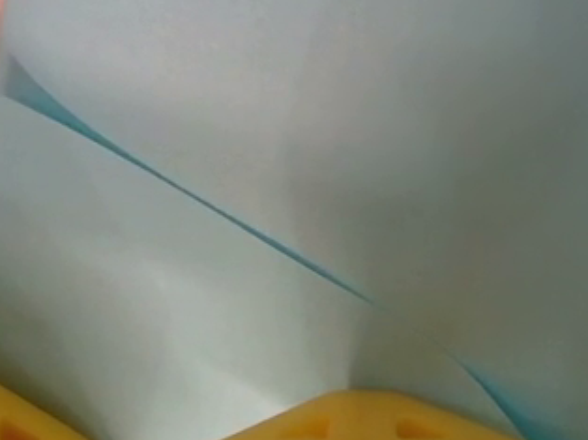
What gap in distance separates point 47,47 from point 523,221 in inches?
2.39

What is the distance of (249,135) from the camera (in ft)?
0.275

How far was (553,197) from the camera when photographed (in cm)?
7.0

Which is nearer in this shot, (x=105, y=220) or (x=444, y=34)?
(x=444, y=34)

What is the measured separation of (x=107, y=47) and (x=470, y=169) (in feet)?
0.148

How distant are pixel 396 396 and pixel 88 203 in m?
0.048

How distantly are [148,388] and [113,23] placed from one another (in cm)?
5.6

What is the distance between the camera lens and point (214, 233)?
3.68 inches

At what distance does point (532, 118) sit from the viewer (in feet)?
0.219

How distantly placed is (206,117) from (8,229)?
45 millimetres

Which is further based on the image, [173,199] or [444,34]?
[173,199]

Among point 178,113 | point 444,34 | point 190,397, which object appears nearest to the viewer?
point 444,34

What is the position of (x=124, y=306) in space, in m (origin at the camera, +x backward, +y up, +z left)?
(-0.109, -0.012, 0.024)

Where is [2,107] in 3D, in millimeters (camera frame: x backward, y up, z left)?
(-102, 15, 39)

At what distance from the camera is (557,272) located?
7.3cm

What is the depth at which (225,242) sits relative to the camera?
93 mm

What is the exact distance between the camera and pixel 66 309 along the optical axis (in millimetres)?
116

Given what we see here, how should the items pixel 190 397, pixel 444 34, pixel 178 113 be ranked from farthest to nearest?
1. pixel 190 397
2. pixel 178 113
3. pixel 444 34

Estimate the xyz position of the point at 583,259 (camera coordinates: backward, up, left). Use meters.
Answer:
(-0.071, -0.004, -0.029)

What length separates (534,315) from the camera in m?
0.077

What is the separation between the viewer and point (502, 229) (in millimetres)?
74

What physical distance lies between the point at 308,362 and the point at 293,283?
1.2 centimetres

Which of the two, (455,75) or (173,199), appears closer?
(455,75)
